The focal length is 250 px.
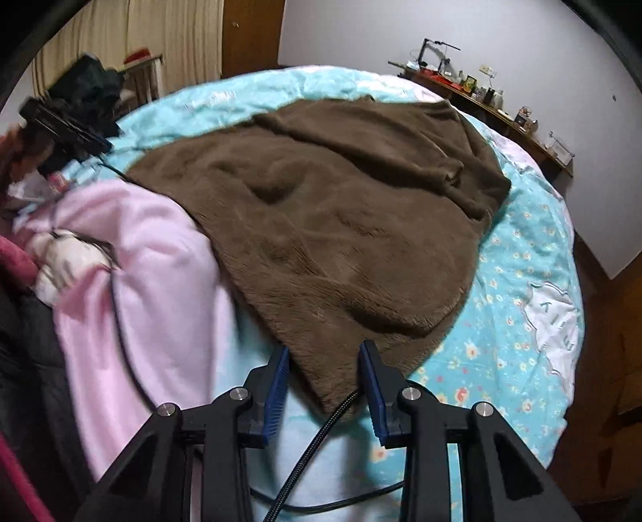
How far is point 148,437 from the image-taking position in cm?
5.1

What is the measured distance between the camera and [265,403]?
0.076m

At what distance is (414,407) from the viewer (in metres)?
0.070

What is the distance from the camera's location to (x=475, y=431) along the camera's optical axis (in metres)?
0.058

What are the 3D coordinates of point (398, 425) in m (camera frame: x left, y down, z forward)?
(-0.023, 0.045, 0.068)

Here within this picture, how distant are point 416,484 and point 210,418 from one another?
0.063 metres

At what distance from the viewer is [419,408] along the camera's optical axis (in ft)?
0.228

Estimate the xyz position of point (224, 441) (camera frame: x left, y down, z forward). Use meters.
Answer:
(0.029, 0.045, 0.056)

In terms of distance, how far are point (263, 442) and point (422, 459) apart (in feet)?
0.157

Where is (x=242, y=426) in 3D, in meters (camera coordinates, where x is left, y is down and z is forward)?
(0.026, 0.045, 0.066)

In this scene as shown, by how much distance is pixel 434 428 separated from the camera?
0.060 m

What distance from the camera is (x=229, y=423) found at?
6.3cm

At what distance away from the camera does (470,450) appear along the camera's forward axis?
5.7 centimetres

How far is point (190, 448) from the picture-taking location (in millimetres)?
62
